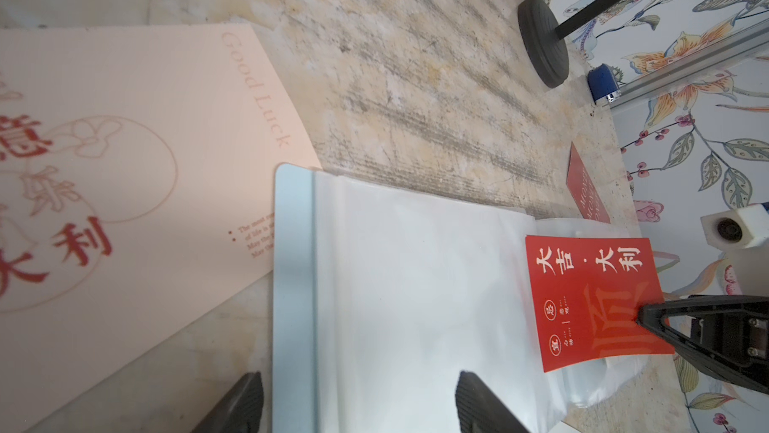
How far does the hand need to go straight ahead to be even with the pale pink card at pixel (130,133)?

0.032 m.

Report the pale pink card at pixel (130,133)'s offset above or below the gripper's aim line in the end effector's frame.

Up by 0.073 m.

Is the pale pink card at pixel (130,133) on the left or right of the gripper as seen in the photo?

Left.

